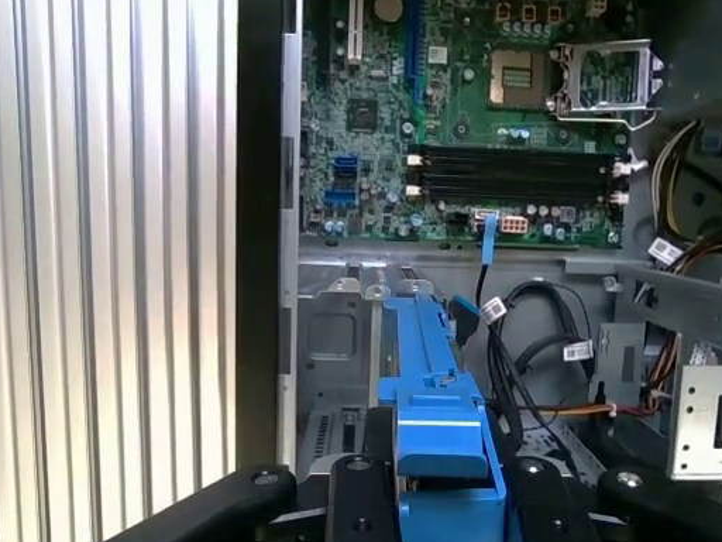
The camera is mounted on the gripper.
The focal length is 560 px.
1. I need to know if pixel column 306, row 242 is closer than 20 cm to the camera. True or false?
False.
2. Checking: how far is the green board at pixel column 475, row 71 from my camera right now, in centimetres?
Roughly 39.4 cm.
3. i need the depth for pixel column 27, row 212
Report lengths in centimetres.
Roughly 42.5 cm.
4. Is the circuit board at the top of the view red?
No, it's green.
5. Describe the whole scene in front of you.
You are looking into an open computer chassis with a circuit board at the top, black slots across it and an open metal socket frame at the upper right. Below the board are bare metal panels, bundled cables and a blue plastic part near your gripper. A ribbed, silvery surface fills the left side of the view.
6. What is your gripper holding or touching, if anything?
It seems to be at a blue plastic part.
